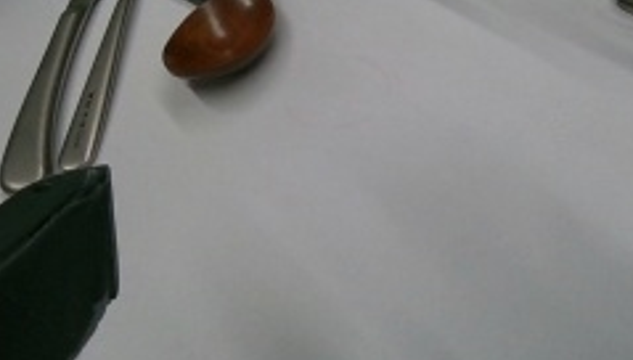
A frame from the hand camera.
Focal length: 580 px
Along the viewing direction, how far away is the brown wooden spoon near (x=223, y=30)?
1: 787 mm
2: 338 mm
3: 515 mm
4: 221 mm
4
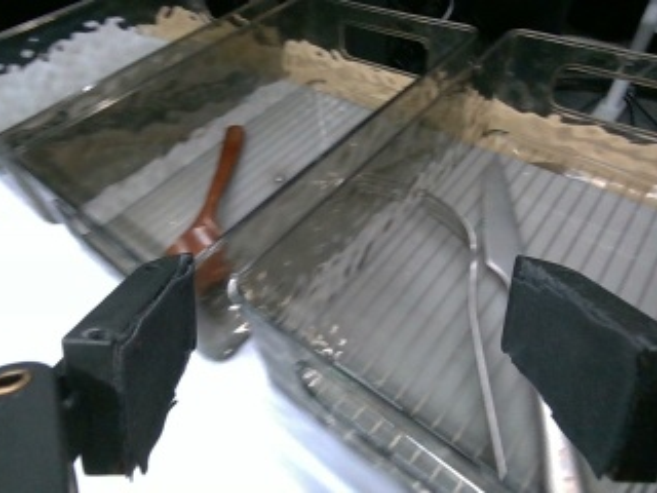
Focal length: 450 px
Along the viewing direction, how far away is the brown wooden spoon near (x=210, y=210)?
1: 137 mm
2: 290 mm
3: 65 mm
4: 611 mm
2
